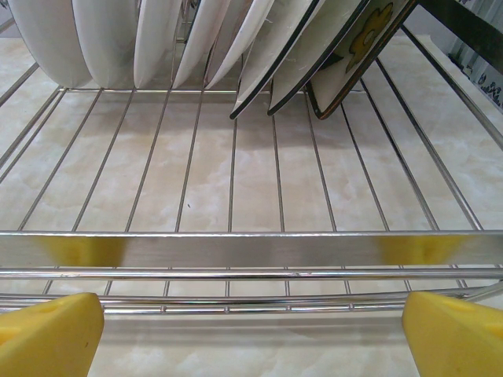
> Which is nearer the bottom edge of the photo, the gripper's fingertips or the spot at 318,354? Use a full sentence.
The spot at 318,354 is closer to the bottom edge than the gripper's fingertips.
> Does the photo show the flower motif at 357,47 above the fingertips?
Yes.
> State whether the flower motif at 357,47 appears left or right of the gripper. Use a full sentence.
To reach the flower motif at 357,47, the hand has to go right.
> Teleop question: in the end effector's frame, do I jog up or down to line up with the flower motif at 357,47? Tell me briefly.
Move the gripper up.
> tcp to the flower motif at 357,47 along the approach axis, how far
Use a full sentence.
The flower motif at 357,47 lies ahead of the gripper tips, along the gripper axis, by 157 mm.
